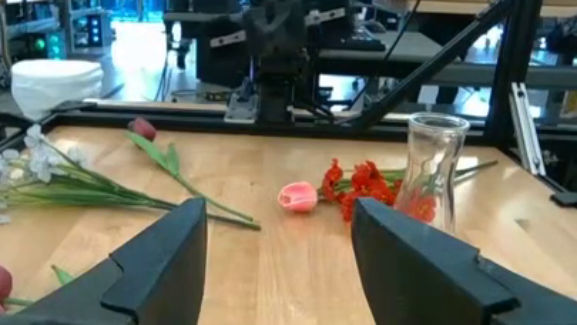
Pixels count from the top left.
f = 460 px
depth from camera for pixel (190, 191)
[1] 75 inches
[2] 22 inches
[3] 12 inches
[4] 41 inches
2
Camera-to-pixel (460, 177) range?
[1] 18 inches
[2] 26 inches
2
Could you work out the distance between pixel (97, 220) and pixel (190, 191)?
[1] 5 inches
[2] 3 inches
1
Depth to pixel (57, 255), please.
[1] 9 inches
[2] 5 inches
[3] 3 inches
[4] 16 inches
4
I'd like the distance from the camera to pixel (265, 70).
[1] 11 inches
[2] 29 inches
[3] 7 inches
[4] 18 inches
2
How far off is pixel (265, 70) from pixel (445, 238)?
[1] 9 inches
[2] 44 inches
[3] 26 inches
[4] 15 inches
3
